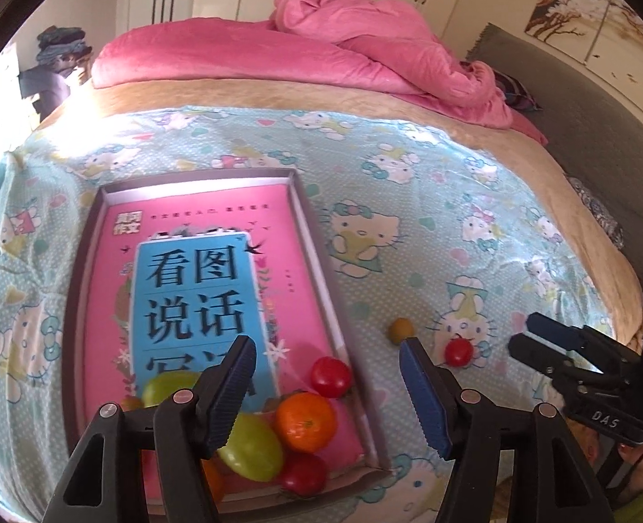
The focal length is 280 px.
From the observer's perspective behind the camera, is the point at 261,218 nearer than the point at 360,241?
Yes

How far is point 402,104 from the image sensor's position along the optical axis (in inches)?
25.61

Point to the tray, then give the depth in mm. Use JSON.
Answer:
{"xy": [323, 250], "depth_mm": 244}

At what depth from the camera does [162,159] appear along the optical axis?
0.308m

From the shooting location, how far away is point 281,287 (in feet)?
0.784

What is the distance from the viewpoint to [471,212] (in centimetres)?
39.5

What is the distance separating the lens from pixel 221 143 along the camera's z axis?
0.353 m

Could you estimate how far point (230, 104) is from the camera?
426 mm

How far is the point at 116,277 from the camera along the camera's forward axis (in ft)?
0.661

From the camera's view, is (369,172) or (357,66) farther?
(357,66)

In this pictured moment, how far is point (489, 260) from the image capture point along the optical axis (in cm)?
34.1

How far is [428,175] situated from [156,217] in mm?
408

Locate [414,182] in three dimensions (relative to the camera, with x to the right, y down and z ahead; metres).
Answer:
(0.145, -0.124, 0.404)

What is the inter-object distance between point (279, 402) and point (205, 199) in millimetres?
214

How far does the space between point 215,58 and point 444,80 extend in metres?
0.561

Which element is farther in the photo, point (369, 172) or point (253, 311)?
point (369, 172)

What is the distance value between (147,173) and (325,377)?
314mm

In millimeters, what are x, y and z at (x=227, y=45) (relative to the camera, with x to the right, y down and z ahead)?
(-241, -547, 515)
